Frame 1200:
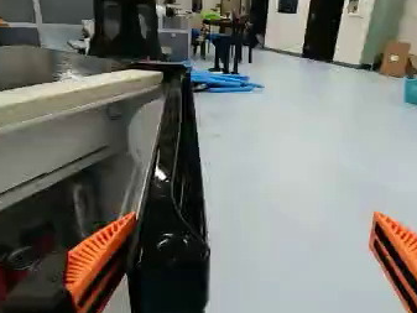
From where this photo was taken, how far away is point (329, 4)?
6.24 m.
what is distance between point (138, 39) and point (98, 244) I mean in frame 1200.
It's about 2.00 m.
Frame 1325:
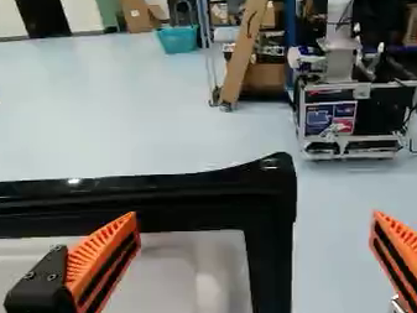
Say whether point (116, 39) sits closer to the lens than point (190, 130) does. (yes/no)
No
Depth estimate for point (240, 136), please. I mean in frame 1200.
Somewhere near 2.33 m.
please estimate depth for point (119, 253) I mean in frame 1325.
I'd say 0.17 m.
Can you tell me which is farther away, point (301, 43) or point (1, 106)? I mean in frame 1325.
Point (1, 106) is further.
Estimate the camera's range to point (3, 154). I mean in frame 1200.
0.42 m, roughly.
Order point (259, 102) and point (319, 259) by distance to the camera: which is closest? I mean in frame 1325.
Should be point (319, 259).
